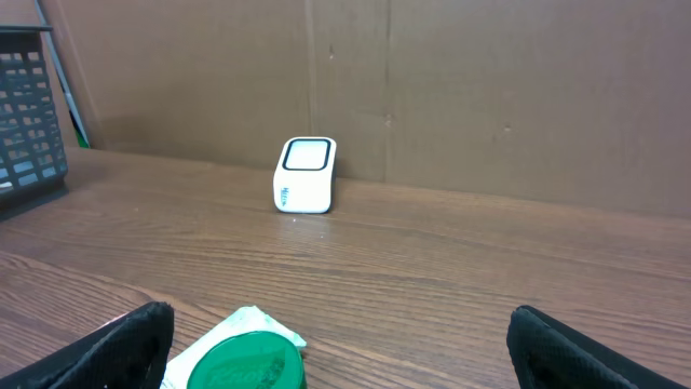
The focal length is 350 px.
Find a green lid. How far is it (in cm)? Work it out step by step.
Location: (253, 361)
Endpoints: (200, 360), (301, 360)
Size in the image = 301 - 200 = 101 px
Actual size ~ 6.2 cm
Distance = focal length * actual size / size in the image = 350 * 6.2 / 101 = 21.5 cm
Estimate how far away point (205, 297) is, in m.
0.380
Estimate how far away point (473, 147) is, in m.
0.576
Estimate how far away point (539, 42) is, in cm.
48.4
